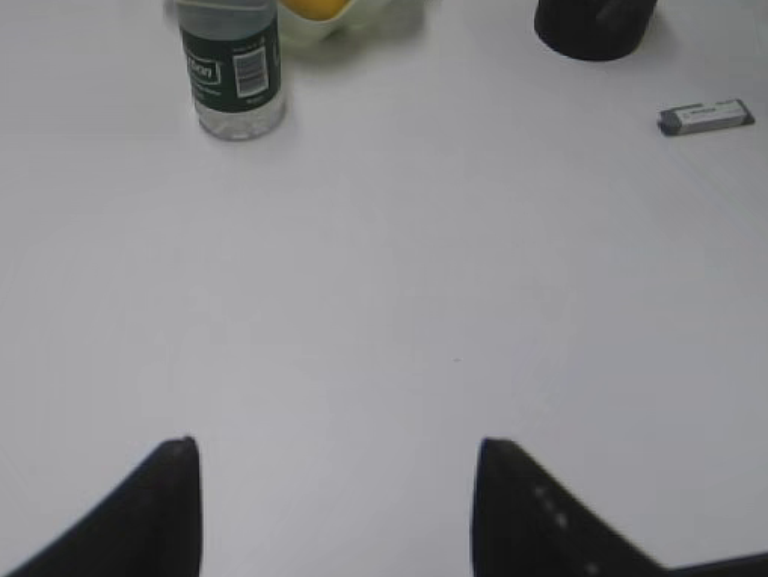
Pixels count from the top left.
claw alignment to the bottle at (225, 2) (mm)	56 to the left, then 80 up
the bottle at (225, 2) forward separation from the gripper tips along the gripper's axis (mm)	323
